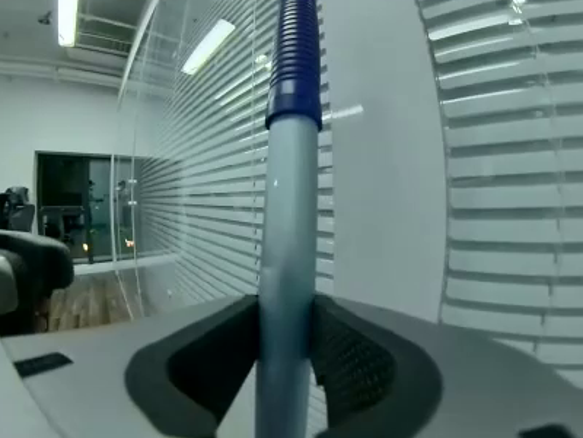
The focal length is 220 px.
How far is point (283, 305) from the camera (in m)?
0.093
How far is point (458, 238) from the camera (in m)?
0.139
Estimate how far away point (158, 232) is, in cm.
72.8
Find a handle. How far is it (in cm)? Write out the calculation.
Position in the image: (287, 254)
Edge pixels: (261, 257), (315, 259)
Apparent span = sqrt((315 - 261)^2 + (259 - 257)^2) = 54 px
Real span ≈ 2.5 cm
Depth = focal length * real span / apparent span = 220 * 2.5 / 54 = 10.2 cm
